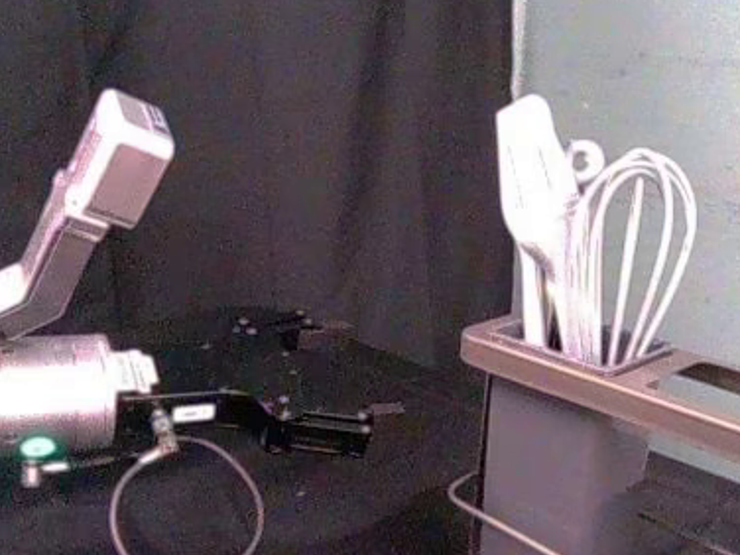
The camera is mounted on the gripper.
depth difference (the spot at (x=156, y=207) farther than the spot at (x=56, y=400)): 47.6 cm
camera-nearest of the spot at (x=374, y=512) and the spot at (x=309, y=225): the spot at (x=374, y=512)
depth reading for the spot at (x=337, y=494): 50.8 cm
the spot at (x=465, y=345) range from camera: 33.8 cm
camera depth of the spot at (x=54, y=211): 32.2 cm
